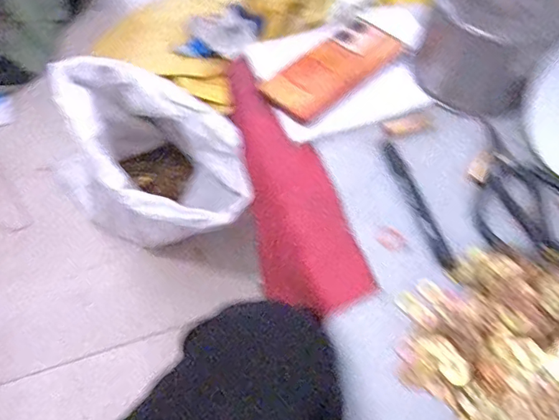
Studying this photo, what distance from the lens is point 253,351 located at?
395 millimetres

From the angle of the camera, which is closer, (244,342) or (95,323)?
(244,342)

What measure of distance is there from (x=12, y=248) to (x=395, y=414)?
0.83m

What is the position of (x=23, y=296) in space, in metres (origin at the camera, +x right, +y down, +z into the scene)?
(-0.459, 0.156, 0.899)

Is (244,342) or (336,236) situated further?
(336,236)

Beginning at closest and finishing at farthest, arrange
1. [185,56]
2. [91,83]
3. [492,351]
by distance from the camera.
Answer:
[492,351]
[91,83]
[185,56]

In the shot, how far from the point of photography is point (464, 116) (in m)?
0.50

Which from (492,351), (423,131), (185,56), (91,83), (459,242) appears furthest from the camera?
(185,56)

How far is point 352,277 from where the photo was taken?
42.5 cm

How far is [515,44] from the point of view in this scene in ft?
1.50

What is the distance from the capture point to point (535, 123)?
46.3 cm

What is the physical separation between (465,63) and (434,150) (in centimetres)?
9.0

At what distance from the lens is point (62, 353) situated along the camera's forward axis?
0.83m

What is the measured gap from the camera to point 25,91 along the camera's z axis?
111.3 cm

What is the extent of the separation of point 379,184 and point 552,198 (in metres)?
0.15

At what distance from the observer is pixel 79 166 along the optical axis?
1.01m

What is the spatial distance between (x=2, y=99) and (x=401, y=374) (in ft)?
3.54

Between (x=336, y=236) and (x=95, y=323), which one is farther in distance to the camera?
(x=95, y=323)

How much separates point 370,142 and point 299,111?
7.7 centimetres

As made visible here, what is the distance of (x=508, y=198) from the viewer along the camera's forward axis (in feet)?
1.46

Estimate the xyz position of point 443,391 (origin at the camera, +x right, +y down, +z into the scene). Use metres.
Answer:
(0.118, 0.130, 0.361)

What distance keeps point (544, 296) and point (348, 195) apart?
0.584 ft

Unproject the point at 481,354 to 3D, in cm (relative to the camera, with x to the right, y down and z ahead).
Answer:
(14.6, 10.4, 36.4)
